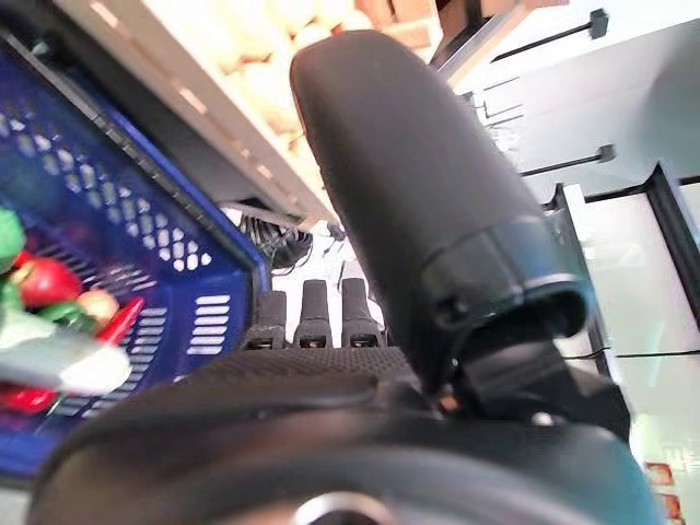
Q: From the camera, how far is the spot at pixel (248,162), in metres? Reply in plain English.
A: The spot at pixel (248,162) sits 0.345 m from the camera.
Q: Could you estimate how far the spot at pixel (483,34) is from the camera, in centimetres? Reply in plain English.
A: The estimated depth of the spot at pixel (483,34) from the camera is 38.4 cm.
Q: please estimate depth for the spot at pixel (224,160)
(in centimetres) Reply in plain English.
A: Measured from the camera, the spot at pixel (224,160) is 37.2 cm away.
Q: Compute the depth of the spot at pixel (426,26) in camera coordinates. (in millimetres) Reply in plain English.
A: The spot at pixel (426,26) is at a depth of 370 mm.
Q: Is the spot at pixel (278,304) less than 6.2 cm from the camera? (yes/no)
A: no
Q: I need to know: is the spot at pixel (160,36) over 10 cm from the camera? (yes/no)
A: yes
